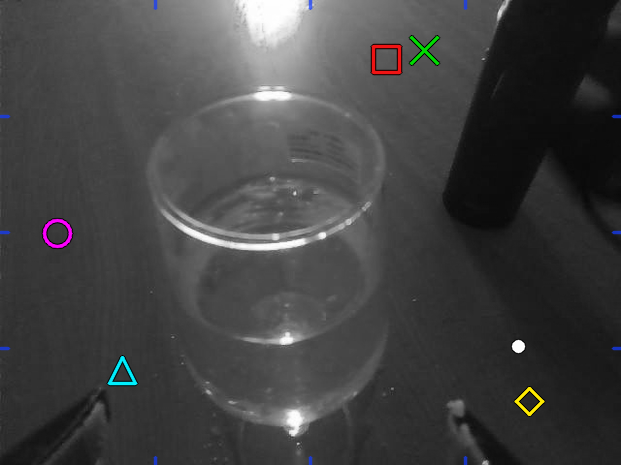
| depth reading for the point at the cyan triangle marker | 0.245m |
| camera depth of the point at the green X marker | 0.452m |
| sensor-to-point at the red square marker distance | 0.442m |
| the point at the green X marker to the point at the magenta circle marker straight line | 0.374m |
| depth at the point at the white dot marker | 0.248m |
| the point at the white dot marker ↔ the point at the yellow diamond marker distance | 0.031m |
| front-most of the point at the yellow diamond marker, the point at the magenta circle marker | The point at the yellow diamond marker |
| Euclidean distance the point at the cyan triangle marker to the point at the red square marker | 0.364m |
